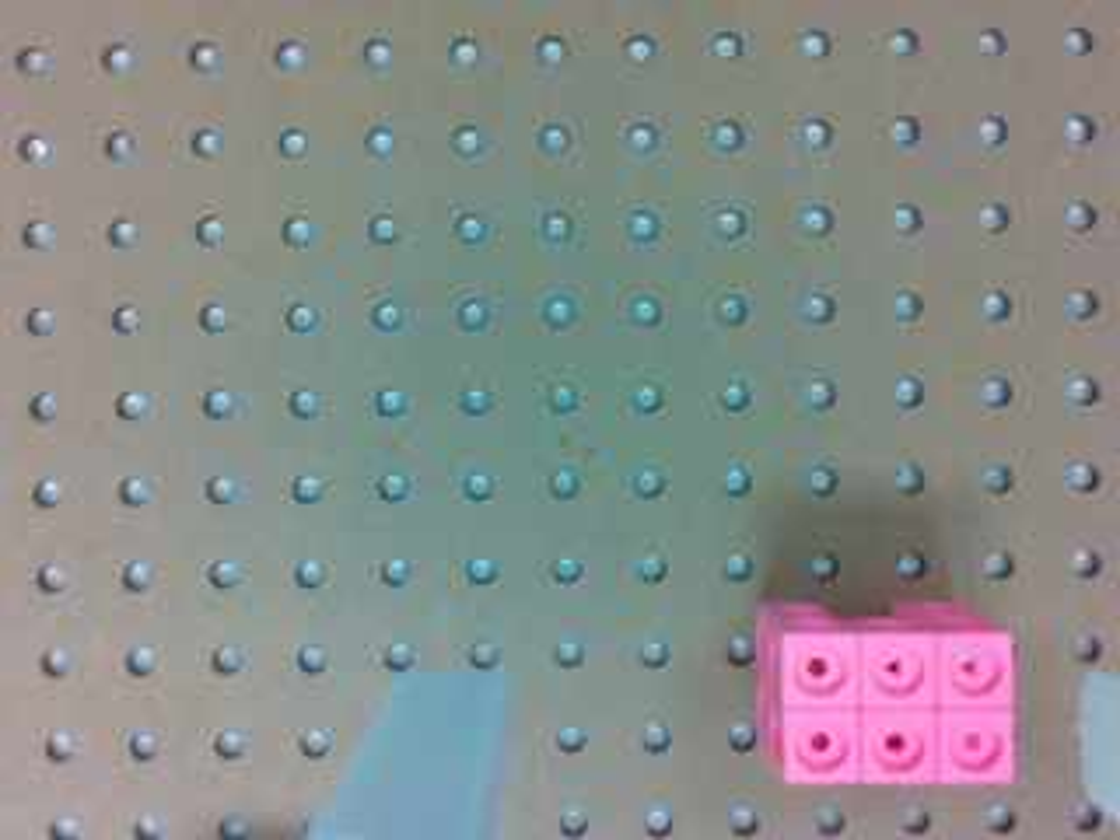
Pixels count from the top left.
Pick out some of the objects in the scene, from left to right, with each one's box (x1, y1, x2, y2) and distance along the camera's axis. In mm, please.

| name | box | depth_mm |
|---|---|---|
| pink toy block | [756, 686, 780, 766] | 380 |
| pink toy block | [777, 710, 861, 784] | 361 |
| pink toy block | [777, 620, 861, 710] | 357 |
| pink toy block | [847, 620, 938, 710] | 354 |
| pink toy block | [861, 710, 938, 784] | 356 |
| pink toy block | [889, 602, 998, 630] | 382 |
| pink toy block | [938, 710, 1015, 784] | 355 |
| pink toy block | [938, 626, 1015, 710] | 355 |

